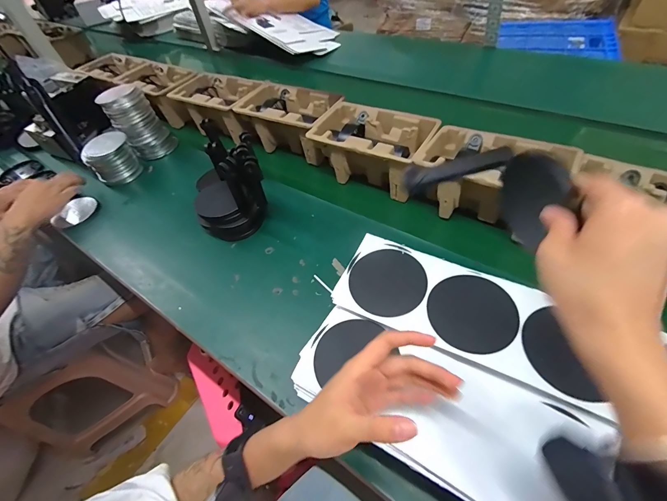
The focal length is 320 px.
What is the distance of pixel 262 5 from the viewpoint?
4.080ft

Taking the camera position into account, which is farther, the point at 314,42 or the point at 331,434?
the point at 314,42

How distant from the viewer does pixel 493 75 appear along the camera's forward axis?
104.3 centimetres

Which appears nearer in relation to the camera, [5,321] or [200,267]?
[200,267]

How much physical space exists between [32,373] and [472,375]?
3.137 ft

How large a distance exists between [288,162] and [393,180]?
0.299m

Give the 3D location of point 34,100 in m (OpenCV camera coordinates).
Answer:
(-0.749, -0.375, 0.794)

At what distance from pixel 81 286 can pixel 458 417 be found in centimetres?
90.1

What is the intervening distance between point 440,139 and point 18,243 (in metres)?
0.824

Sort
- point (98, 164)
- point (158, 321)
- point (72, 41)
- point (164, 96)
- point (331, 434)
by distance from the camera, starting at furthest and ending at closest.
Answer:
point (72, 41) → point (158, 321) → point (164, 96) → point (98, 164) → point (331, 434)

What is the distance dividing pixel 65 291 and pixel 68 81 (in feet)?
1.807

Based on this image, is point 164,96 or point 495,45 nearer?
point 164,96

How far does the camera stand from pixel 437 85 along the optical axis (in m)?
1.134

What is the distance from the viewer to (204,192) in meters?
0.601

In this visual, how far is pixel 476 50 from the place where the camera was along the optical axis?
1.065 m

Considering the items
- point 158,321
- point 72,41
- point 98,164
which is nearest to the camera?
point 98,164

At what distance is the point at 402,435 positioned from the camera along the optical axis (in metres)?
0.222

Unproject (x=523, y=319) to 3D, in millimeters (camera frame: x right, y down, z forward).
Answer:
(205, 75, 342)

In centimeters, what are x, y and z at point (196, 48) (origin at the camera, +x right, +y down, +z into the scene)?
(-60.0, -88.2, 138.3)

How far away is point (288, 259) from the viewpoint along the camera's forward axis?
0.562 meters

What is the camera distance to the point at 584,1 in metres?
1.377

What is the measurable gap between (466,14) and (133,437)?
2428 mm

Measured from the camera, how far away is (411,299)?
0.374 metres
